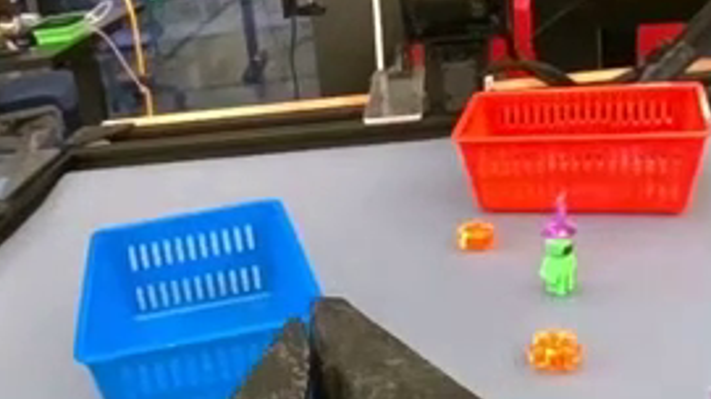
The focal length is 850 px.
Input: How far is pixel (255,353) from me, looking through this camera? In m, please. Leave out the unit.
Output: 0.368
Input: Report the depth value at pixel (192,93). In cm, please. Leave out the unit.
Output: 330.1
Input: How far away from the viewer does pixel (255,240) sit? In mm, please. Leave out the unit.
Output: 497
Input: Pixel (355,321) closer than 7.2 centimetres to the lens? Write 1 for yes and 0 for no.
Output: 0
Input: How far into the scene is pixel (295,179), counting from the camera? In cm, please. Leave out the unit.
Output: 68.3
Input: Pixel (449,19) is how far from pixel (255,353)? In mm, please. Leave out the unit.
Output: 411
